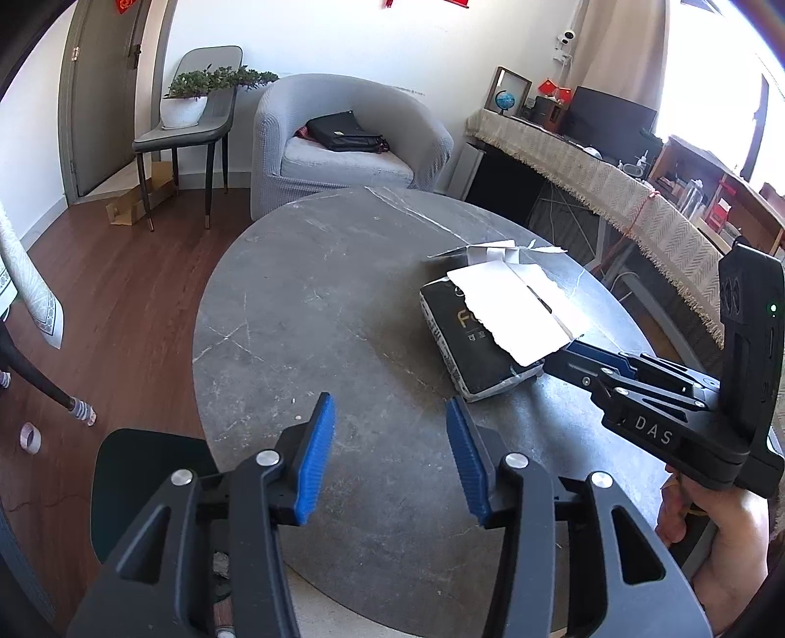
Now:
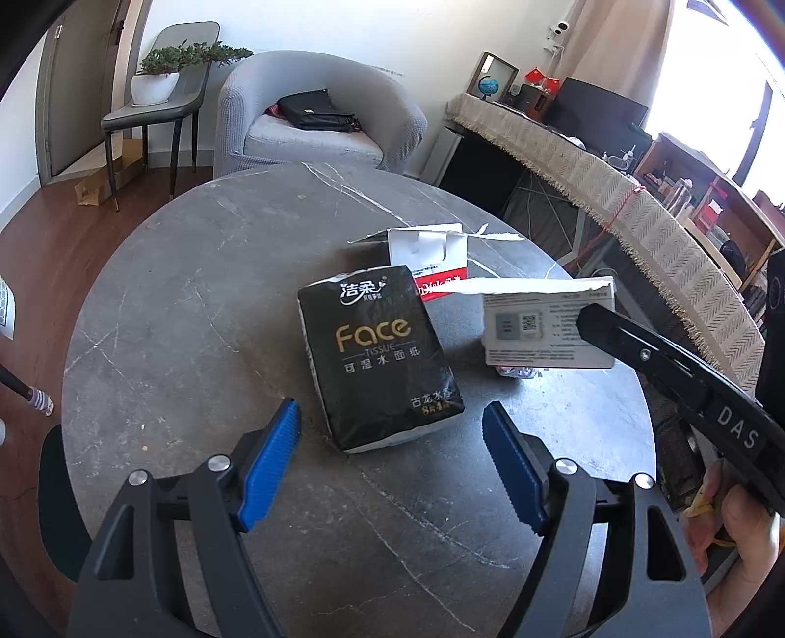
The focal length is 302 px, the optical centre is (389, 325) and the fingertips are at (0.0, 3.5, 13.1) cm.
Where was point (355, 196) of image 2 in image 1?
[418, 217]
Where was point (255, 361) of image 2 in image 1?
[381, 346]
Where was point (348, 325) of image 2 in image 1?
[464, 310]
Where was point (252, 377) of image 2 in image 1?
[382, 358]
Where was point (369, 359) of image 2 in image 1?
[483, 331]
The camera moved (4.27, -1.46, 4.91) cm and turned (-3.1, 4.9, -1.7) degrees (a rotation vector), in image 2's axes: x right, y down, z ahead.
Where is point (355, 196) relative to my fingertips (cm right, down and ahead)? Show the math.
Same point in image 1: (418, 217)
Lens distortion: too large to triangulate
Estimated depth: about 27.5 cm
Right of the camera: about -3.3 cm
Down from the camera: about -12.6 cm
From the fingertips = (right, down, depth) - fingertips = (-3.3, -12.6, 27.5) - (0.0, 3.5, 13.1) = (-3.3, -16.1, 14.4) cm
If I closed now, would that point be between the fingertips? no
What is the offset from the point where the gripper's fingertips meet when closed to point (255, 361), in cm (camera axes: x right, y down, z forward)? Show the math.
Same point in image 1: (381, 346)
Lens distortion: too large to triangulate
Estimated depth: about 13.2 cm
Right of the camera: about -6.4 cm
Down from the camera: about 1.7 cm
From the fingertips = (right, down, depth) - fingertips = (-6.4, 1.7, 13.2) - (0.0, 3.5, 13.1) = (-6.4, -1.8, 0.1) cm
If I closed now, would that point be between the fingertips? no
